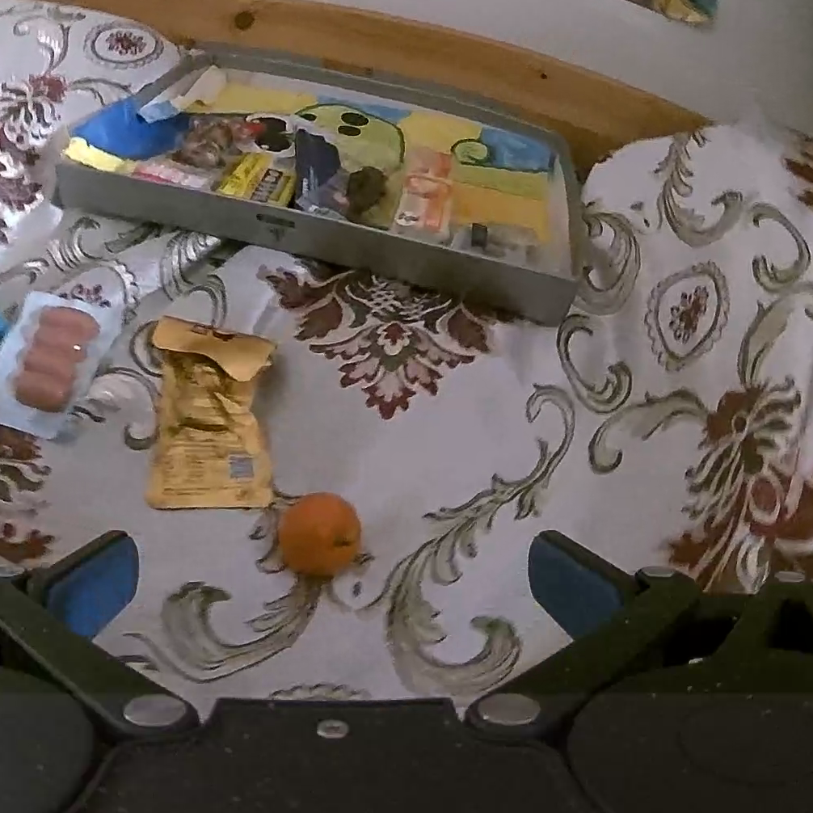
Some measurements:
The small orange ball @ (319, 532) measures 3.6cm across.
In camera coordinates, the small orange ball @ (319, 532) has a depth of 25.1cm.
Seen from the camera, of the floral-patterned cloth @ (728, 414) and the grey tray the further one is the grey tray.
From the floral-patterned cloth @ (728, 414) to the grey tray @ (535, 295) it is 13.6cm.
